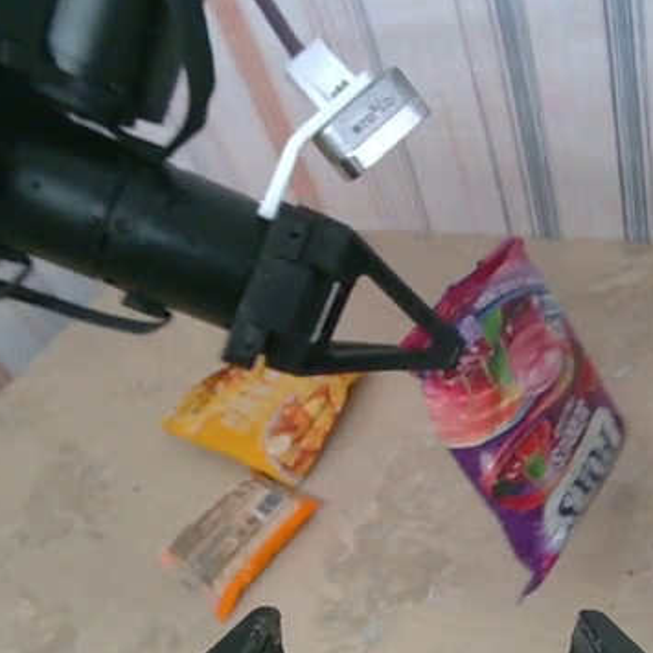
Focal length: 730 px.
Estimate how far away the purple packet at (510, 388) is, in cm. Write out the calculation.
Actual span ≈ 13.6 cm
Endpoints: (455, 283), (579, 519)
Span in the image = √((579 - 455)² + (519 - 283)²) = 267 px
Distance from the camera = focal length × actual span / span in the image = 730 × 13.6 / 267 = 37.2 cm
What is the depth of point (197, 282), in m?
0.289
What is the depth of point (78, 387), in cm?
73.1
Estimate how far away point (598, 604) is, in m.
0.417
